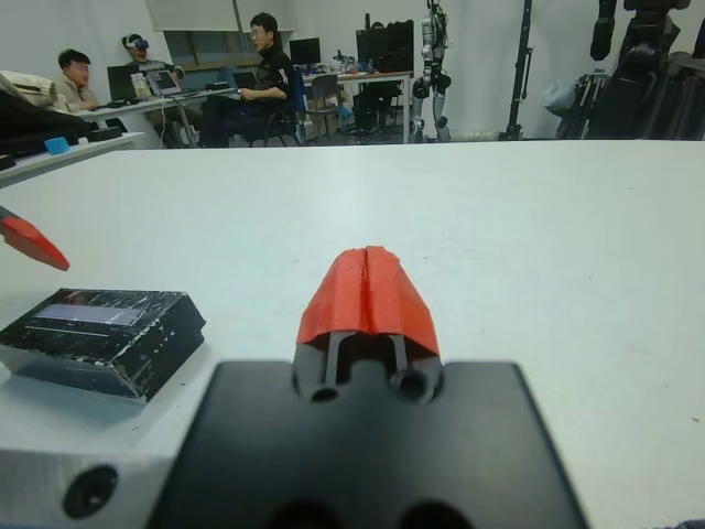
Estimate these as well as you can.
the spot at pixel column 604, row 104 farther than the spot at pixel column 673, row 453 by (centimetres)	122.8
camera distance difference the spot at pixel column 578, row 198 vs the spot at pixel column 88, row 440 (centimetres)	17.0
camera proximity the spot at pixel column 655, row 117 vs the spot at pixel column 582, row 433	spot at pixel column 582, row 433
